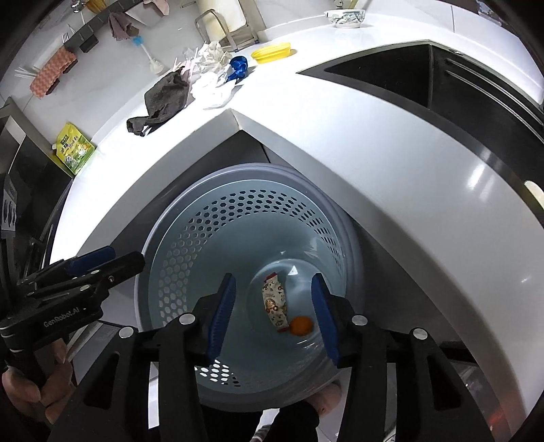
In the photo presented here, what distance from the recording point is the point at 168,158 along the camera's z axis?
210 mm

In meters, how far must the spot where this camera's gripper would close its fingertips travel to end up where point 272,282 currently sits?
0.293

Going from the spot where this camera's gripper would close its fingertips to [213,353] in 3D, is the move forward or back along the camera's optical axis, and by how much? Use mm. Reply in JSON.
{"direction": "back", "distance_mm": 63}

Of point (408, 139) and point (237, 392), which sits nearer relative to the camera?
point (408, 139)

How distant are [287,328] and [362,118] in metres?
0.366

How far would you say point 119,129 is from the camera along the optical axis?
0.431 m

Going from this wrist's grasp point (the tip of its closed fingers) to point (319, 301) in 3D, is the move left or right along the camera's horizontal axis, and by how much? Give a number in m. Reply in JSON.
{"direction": "right", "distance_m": 0.022}

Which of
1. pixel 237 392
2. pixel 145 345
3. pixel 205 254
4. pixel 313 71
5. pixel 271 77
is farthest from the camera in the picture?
pixel 205 254

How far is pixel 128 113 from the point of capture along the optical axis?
1.680 feet

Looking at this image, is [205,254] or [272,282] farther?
[272,282]

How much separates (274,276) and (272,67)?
38.3cm

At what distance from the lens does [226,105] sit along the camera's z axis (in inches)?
8.30

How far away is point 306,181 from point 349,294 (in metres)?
0.111

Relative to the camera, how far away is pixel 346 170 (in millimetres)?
115

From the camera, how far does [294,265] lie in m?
0.413

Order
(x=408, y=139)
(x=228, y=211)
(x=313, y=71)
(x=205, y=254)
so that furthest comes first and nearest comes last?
(x=205, y=254), (x=228, y=211), (x=313, y=71), (x=408, y=139)

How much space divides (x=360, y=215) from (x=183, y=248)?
0.256 meters

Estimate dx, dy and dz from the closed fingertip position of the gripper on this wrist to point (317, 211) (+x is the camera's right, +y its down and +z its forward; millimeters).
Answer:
(44, -57, 82)

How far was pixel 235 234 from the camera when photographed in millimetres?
345

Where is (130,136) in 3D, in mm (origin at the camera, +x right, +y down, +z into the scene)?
(-289, -194, 319)

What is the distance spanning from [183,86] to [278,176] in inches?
8.93

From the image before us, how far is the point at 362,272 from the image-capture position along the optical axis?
147mm

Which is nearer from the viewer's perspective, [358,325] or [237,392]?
[358,325]

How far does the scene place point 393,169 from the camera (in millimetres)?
105

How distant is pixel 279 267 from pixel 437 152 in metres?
0.371

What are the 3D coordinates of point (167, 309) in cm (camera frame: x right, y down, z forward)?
(-14.5, 10.7, 24.7)

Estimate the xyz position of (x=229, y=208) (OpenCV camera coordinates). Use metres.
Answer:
(-0.063, -0.033, 0.296)
